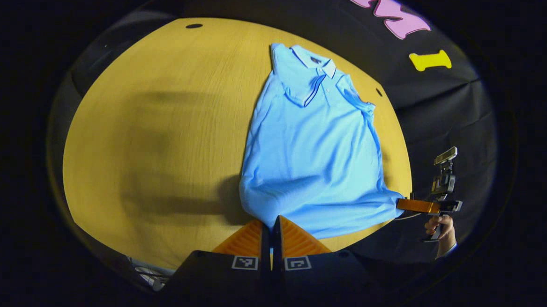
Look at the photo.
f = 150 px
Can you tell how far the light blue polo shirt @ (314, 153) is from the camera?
Approx. 0.24 meters
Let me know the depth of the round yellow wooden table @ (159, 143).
Approx. 0.15 meters
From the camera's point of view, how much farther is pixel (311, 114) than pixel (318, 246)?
Approx. 0.18 meters
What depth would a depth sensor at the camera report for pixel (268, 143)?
Approx. 0.21 meters
